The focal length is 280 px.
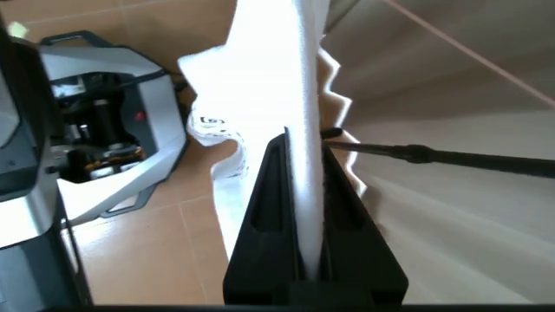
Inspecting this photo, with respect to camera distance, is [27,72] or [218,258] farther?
[218,258]

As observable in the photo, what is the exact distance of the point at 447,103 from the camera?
0.674 metres

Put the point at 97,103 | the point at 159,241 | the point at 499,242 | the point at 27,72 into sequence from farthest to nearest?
the point at 159,241
the point at 97,103
the point at 499,242
the point at 27,72

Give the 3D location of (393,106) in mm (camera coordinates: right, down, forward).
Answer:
(395, -164, 905)

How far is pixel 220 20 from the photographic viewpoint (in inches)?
43.14

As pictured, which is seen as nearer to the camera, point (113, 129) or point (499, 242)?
point (499, 242)

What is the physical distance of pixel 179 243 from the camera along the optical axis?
1.212m

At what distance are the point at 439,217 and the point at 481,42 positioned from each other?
55.1 cm

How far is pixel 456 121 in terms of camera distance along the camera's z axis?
2.166 feet

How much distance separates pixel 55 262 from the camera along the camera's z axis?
1.049ft

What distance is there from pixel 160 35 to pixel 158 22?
2.01 inches

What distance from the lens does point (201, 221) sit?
1216 millimetres

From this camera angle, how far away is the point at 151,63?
0.873 metres

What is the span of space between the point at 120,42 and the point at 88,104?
1.001 ft

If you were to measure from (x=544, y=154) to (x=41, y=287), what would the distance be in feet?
2.559

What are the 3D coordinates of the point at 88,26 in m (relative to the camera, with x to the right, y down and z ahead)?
(-0.680, -0.478, 1.012)

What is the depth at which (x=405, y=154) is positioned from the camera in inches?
19.07

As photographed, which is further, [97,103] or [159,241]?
[159,241]

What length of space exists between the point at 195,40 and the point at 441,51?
857 mm

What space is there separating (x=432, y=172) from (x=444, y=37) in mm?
404

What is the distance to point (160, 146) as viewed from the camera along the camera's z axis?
91.8 cm

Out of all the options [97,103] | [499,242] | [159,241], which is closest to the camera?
[499,242]

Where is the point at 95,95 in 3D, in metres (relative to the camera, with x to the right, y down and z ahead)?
(-0.568, -0.194, 0.884)
